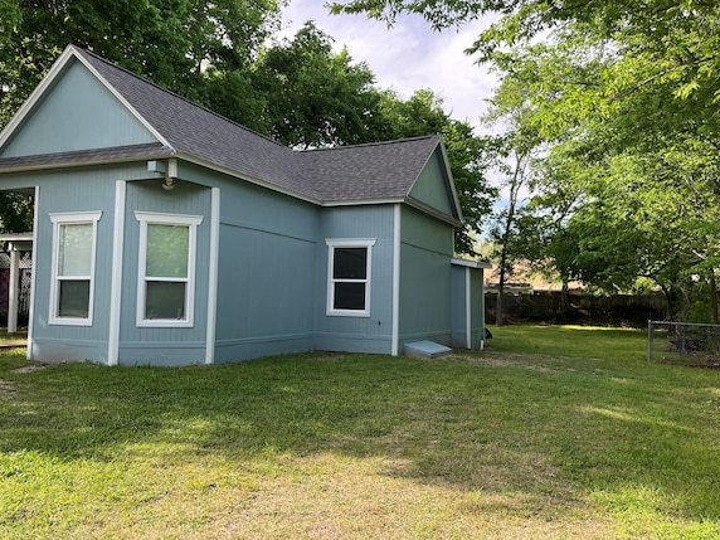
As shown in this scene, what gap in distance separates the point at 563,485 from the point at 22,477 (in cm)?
391

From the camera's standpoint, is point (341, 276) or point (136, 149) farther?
point (341, 276)

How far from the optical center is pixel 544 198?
94.9 ft

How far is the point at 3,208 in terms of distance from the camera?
16.2m

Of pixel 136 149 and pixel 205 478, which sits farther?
pixel 136 149

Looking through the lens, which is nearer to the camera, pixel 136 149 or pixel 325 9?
pixel 325 9

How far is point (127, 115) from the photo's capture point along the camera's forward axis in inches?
347

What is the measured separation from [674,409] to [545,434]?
9.03 feet

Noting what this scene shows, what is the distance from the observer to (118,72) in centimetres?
993

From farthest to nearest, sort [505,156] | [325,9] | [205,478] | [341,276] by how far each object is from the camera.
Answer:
[505,156] → [341,276] → [325,9] → [205,478]

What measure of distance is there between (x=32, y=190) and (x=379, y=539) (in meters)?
9.57

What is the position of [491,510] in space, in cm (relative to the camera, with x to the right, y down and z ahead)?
(85, 156, 354)

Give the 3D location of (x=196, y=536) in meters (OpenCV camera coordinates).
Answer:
(-0.92, 1.50, 3.04)

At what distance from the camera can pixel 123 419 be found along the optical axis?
213 inches

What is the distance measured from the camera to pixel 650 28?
7322 millimetres

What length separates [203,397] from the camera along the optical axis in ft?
21.6

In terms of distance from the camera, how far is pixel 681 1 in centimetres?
608

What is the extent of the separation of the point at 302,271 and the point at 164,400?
18.4 feet

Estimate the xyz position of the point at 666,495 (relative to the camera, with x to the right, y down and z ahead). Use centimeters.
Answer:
(218, 160, 389)

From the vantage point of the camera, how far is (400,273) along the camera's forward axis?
11678 millimetres

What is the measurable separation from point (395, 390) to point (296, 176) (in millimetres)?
6570

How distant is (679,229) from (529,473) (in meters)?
13.1

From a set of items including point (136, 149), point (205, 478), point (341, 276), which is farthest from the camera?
point (341, 276)
